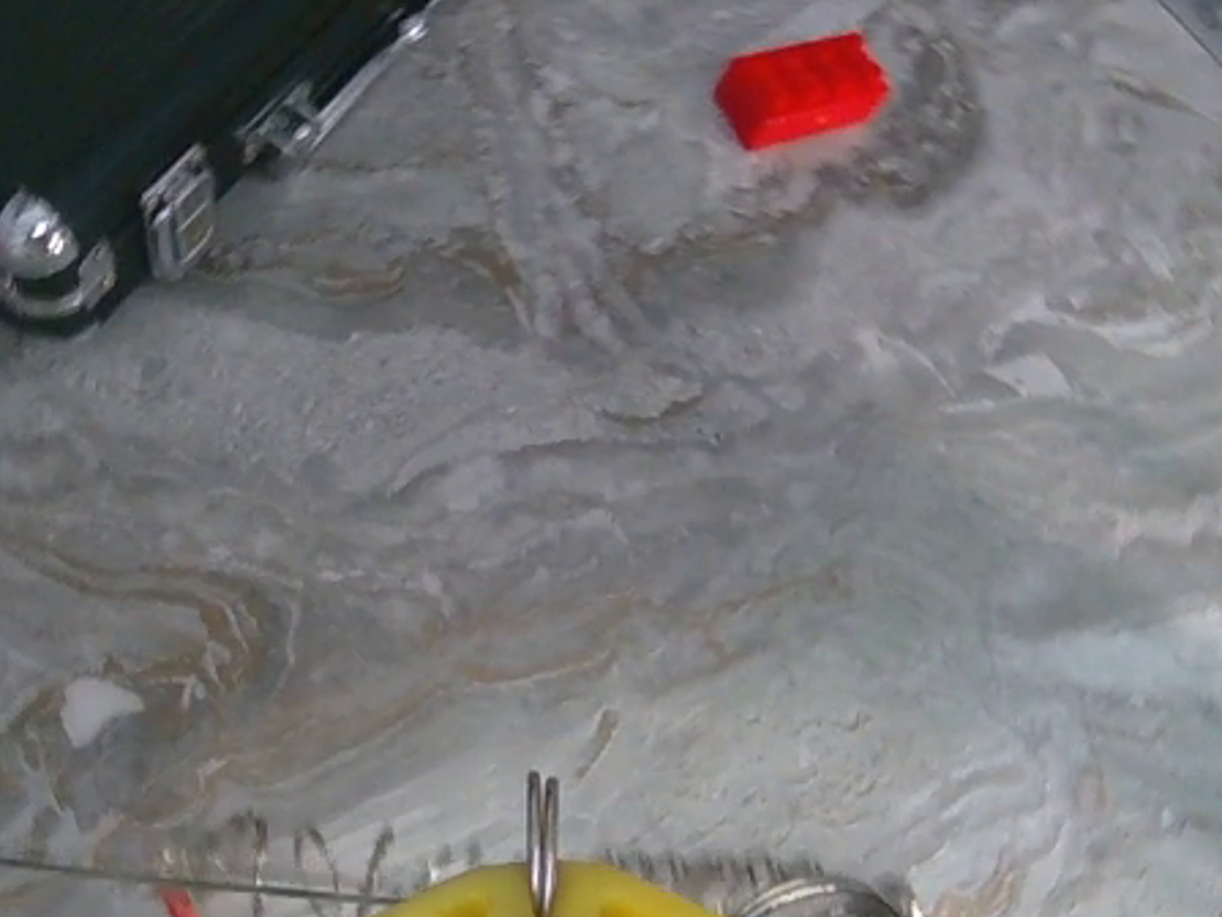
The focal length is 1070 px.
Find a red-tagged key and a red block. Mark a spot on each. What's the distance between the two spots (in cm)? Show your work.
Red-tagged key: pixel (175, 901), depth: about 29.2 cm
Red block: pixel (819, 85), depth: about 42.2 cm
Offset in the image plane: about 34.9 cm
Depth offset = 42.2 - 29.2 = 13.0 cm
Total distance = sqrt(offset in the image plane^2 + depth offset^2) = sqrt(34.9^2 + 13.0^2) = 37.2 cm
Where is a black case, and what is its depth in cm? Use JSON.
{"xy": [25, 69], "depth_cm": 29.0}
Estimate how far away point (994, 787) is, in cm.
35.8
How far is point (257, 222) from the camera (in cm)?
36.9
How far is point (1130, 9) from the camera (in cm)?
51.6
